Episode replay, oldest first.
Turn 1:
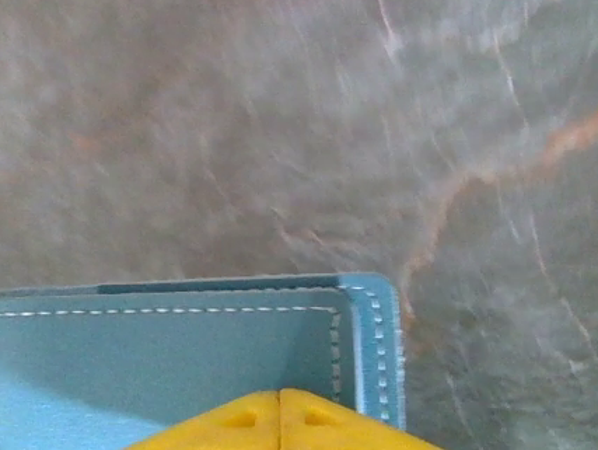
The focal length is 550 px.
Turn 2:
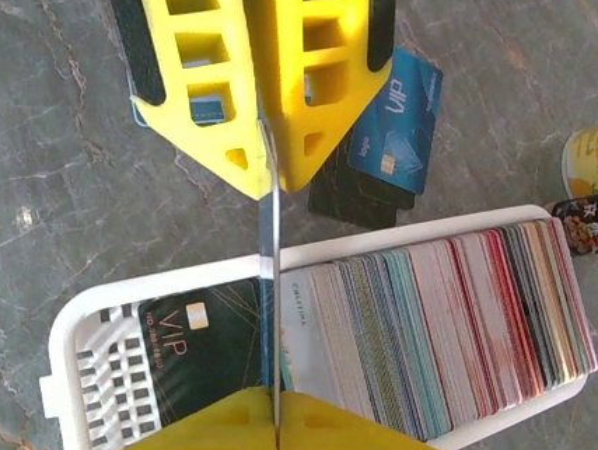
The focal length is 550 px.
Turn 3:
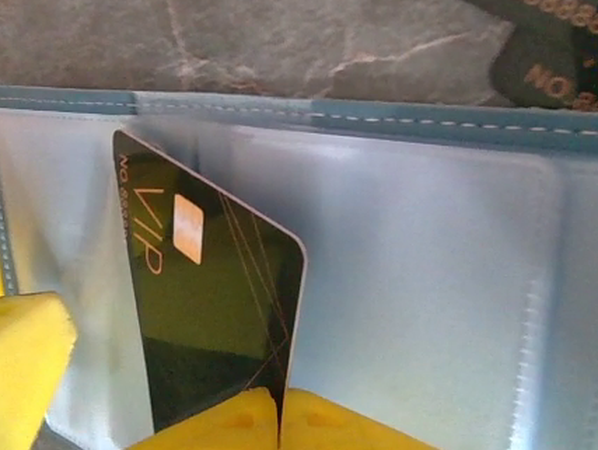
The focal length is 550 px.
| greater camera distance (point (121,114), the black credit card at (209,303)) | point (121,114) |
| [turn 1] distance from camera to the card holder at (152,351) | 98 millimetres |
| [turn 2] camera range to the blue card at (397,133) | 325 millimetres |
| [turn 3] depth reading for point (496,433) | 92 millimetres |
